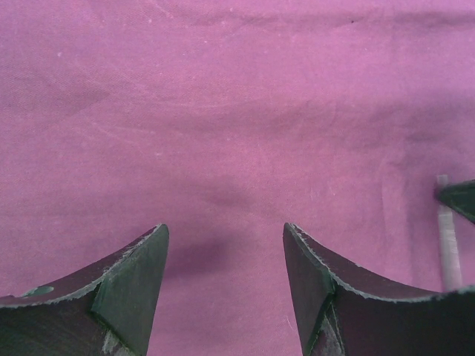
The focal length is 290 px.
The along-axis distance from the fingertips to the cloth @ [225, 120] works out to 7.6 centimeters.
